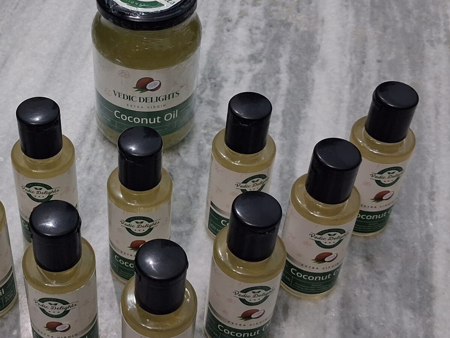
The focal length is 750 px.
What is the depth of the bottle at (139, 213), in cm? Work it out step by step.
Opposite edges: (133, 126), (133, 275)
True span ≈ 10.0 cm
Span in the image = 275 - 126 = 149 px
Distance = focal length * true span / span in the image = 750 * 10.0 / 149 = 50.3 cm
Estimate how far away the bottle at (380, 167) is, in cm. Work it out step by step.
Opposite edges: (386, 81), (374, 234)
True span ≈ 10.9 cm
Span in the image = sqrt((386 - 374)^2 + (234 - 81)^2) = 153 px
Distance = focal length * true span / span in the image = 750 * 10.9 / 153 = 53.4 cm
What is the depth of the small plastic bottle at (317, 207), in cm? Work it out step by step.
Opposite edges: (338, 138), (304, 296)
True span ≈ 10.6 cm
Span in the image = sqrt((338 - 304)^2 + (296 - 138)^2) = 162 px
Distance = focal length * true span / span in the image = 750 * 10.6 / 162 = 49.1 cm
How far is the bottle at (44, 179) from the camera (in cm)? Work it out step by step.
Opposite edges: (38, 96), (26, 243)
True span ≈ 10.3 cm
Span in the image = sqrt((38 - 26)^2 + (243 - 96)^2) = 147 px
Distance = focal length * true span / span in the image = 750 * 10.3 / 147 = 52.6 cm
